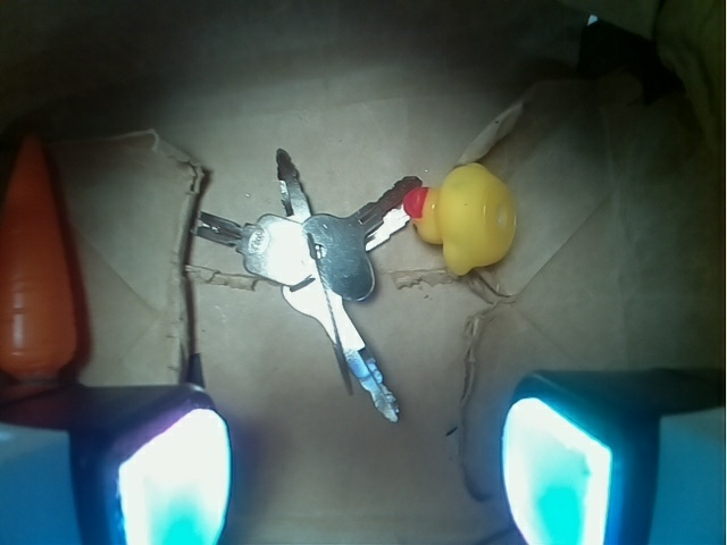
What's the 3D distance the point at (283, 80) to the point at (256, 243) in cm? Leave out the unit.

6.2

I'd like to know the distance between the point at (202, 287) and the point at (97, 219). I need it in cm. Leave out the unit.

5.3

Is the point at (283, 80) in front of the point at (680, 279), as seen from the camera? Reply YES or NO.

NO.

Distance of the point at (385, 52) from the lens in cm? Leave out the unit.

13.1

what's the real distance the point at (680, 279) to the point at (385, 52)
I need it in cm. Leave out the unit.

12.5

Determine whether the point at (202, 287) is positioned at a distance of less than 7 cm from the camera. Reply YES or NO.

NO.

